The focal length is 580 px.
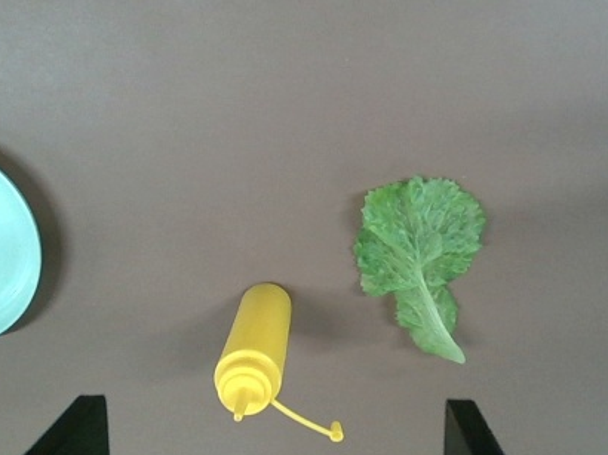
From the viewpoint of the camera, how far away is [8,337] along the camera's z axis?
0.562 m

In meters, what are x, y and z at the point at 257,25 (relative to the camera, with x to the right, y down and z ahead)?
(-0.038, -0.167, 0.470)

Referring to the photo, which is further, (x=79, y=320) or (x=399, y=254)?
(x=79, y=320)

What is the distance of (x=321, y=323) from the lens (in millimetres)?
547

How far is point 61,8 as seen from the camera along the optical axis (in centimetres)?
47.2

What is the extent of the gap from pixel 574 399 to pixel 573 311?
0.094 meters

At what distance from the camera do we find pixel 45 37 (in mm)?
479

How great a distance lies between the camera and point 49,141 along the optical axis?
0.505m

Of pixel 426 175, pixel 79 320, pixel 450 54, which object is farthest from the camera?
pixel 79 320

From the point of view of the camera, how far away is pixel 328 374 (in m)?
0.562

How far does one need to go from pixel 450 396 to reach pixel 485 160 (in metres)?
0.235

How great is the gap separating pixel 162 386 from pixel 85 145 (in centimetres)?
24.3

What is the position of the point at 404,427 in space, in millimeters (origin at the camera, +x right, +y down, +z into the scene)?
(100, 199, 577)

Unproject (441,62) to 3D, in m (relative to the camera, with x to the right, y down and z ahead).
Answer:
(0.115, -0.138, 0.473)

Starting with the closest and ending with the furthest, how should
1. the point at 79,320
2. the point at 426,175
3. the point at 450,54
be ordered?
the point at 450,54, the point at 426,175, the point at 79,320

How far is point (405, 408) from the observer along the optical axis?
570mm

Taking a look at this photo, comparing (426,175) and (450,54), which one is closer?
(450,54)

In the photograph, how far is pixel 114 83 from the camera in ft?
1.600

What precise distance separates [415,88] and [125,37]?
0.814ft

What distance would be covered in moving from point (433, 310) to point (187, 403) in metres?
0.260

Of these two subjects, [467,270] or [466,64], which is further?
[467,270]

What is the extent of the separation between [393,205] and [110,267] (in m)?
0.266

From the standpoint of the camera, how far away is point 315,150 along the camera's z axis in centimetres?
49.9
